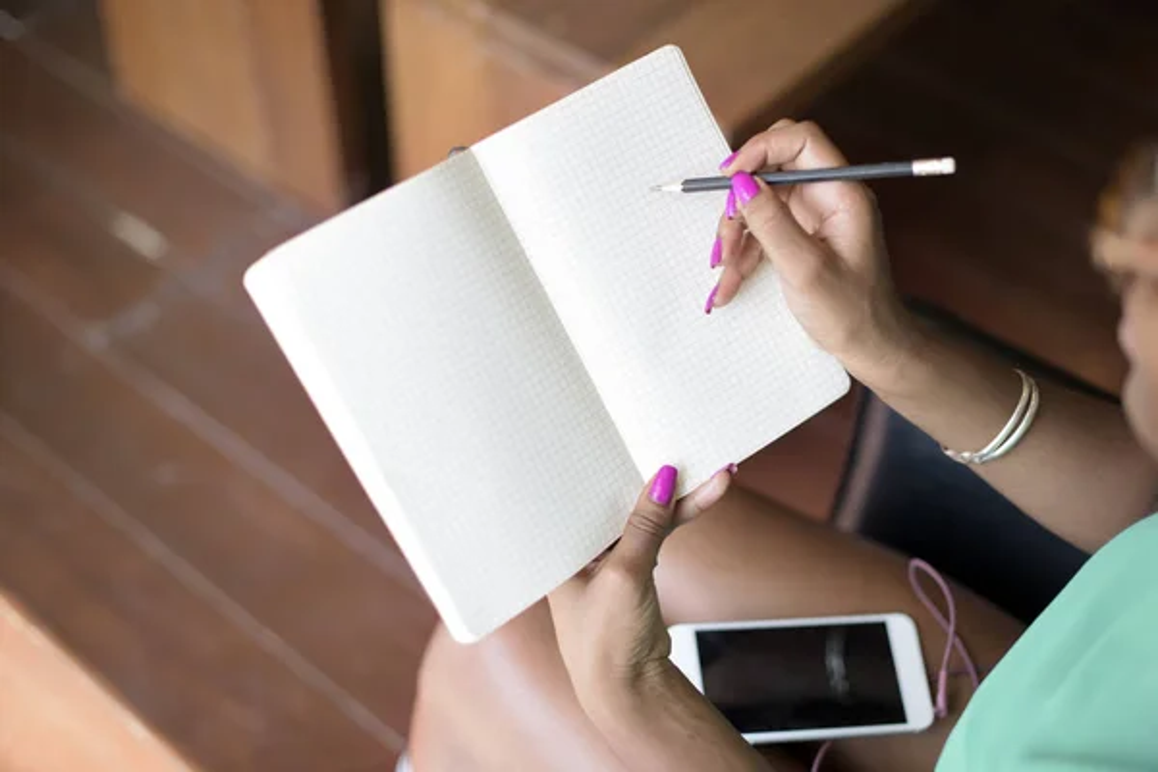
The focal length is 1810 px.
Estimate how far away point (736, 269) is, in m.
0.929
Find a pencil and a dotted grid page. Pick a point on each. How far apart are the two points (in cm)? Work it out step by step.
Pencil: pixel (823, 174), depth ≈ 91.2 cm
Dotted grid page: pixel (450, 392), depth ≈ 87.9 cm
Difference across the image ≈ 21.5 cm
Depth difference = 91.2 - 87.9 = 3.3 cm
Straight-line distance = sqrt(difference across the image^2 + depth difference^2) = sqrt(21.5^2 + 3.3^2) = 21.8 cm
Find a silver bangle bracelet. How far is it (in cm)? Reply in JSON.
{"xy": [1010, 427], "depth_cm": 98.7}
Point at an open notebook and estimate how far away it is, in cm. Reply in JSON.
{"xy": [541, 342], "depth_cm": 89.8}
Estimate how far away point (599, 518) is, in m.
0.901
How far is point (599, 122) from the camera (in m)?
0.917
